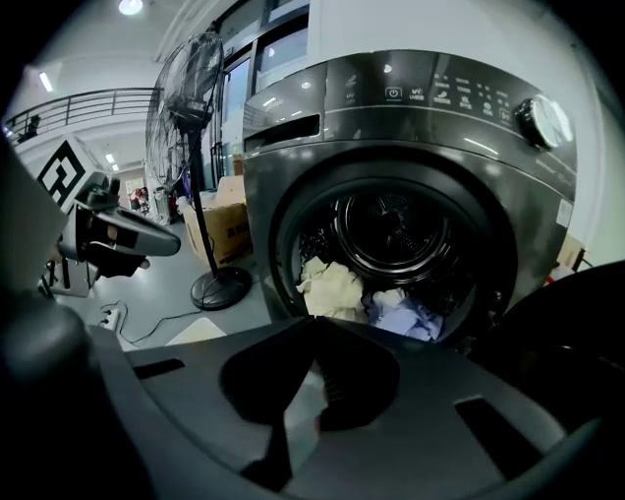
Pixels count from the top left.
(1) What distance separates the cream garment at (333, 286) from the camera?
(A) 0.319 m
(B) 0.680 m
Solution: A
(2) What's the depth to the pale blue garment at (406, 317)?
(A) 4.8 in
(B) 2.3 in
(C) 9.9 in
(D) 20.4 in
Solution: C
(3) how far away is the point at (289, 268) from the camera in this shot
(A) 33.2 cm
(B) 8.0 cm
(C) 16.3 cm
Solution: A
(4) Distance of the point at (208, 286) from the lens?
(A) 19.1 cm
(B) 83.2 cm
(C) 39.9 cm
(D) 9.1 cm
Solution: B
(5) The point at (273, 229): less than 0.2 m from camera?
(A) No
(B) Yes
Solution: A
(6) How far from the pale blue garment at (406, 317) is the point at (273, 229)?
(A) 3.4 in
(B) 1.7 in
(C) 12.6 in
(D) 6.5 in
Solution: C
